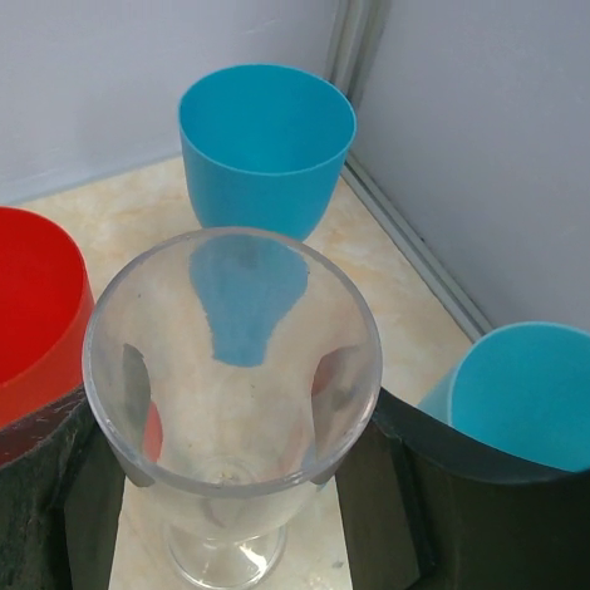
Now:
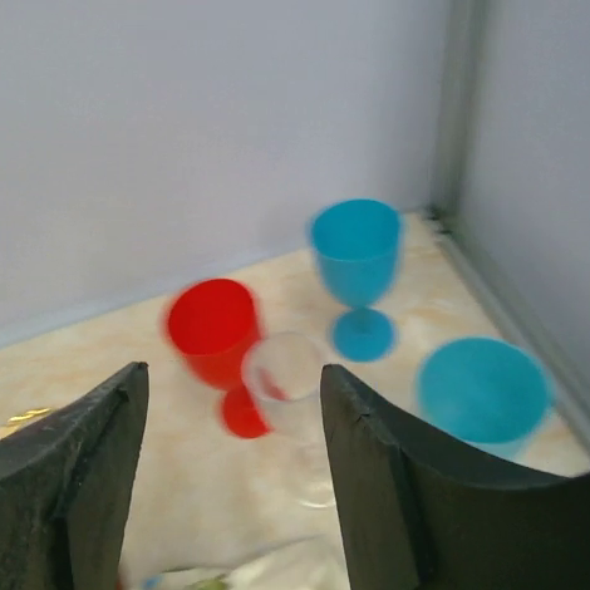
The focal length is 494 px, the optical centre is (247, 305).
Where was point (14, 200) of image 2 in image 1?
out of view
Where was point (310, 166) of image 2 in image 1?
[162, 26]
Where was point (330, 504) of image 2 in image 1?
out of view
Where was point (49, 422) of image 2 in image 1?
on the gripper
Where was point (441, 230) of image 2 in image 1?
hidden
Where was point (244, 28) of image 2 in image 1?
out of view
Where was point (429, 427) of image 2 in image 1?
on the gripper
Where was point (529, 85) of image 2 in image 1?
out of view
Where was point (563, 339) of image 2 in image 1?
[502, 296]
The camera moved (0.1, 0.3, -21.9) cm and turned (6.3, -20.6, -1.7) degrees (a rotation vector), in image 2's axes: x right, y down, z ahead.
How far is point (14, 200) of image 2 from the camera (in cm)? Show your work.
Same point in image 1: out of view, so can't triangulate
Estimated depth ≈ 54.6 cm
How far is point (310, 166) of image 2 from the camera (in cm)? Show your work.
Same point in image 1: (162, 26)
Lens distortion: small
Without the rotation = (162, 26) rotated by (-6.3, 20.6, 1.7) degrees = (349, 93)
Disparity in y = 93 − 166 = -73 px
Pixels from centre = 93 − 305 = -212 px
Depth = (focal length × move down − pixels from centre × move ahead) / disparity = (494 × 0.3 − (-212) × (-21.9)) / (-73) = (148.2 − 4642.8) / (-73) = -4494.6 / (-73) = 61.6 cm
